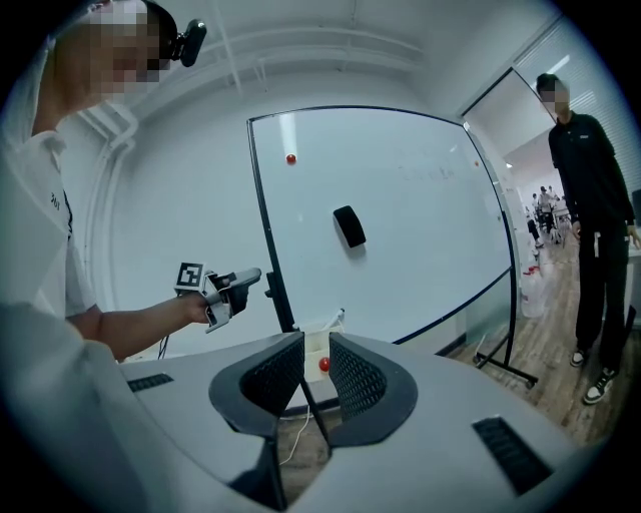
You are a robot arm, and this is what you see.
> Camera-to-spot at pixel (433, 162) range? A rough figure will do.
48 cm.
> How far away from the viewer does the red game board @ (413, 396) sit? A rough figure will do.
I can't spot any red game board.
